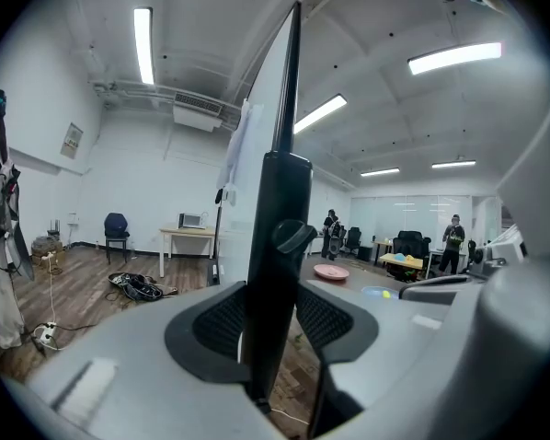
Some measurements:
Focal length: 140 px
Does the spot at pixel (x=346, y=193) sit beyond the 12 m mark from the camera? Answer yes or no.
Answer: No
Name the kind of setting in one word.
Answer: Office
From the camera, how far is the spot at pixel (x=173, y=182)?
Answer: The camera is 2.58 m from the spot at pixel (x=173, y=182).
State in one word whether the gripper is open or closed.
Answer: Open
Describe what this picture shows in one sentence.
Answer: A wide-angle view of a white-walled room with a wooden floor, ceiling lights, desks, chairs and people in the background, with a tall white panel and black upright in the middle.
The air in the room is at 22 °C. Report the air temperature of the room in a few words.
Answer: 22 °C
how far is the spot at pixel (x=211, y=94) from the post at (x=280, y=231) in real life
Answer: 3.75 m
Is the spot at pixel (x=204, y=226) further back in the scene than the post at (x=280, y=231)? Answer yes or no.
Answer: Yes
